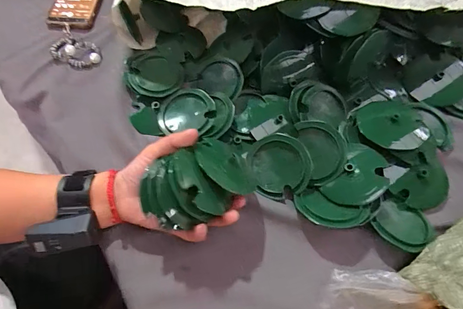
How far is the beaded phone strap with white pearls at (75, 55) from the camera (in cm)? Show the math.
Edges: (51, 46), (102, 61)
True size ≈ 8.1 cm
Size in pixels = √((102 - 51)² + (61 - 46)²) = 53 px
Focal length ≈ 310 px
Distance from the camera = focal length × true size / size in pixels = 310 × 8.1 / 53 = 47.4 cm
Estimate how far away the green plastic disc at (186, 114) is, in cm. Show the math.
Edges: (158, 112), (215, 112)
True size ≈ 7.6 cm
Size in pixels = 215 - 158 = 57 px
Distance from the camera = focal length × true size / size in pixels = 310 × 7.6 / 57 = 41.3 cm
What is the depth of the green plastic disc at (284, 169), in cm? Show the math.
Edges: (249, 165), (312, 165)
True size ≈ 7.5 cm
Size in pixels = 312 - 249 = 63 px
Distance from the camera = focal length × true size / size in pixels = 310 × 7.5 / 63 = 36.9 cm
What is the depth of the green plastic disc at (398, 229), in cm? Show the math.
Edges: (374, 213), (430, 242)
True size ≈ 7.1 cm
Size in pixels = √((430 - 374)² + (242 - 213)²) = 63 px
Distance from the camera = focal length × true size / size in pixels = 310 × 7.1 / 63 = 34.9 cm
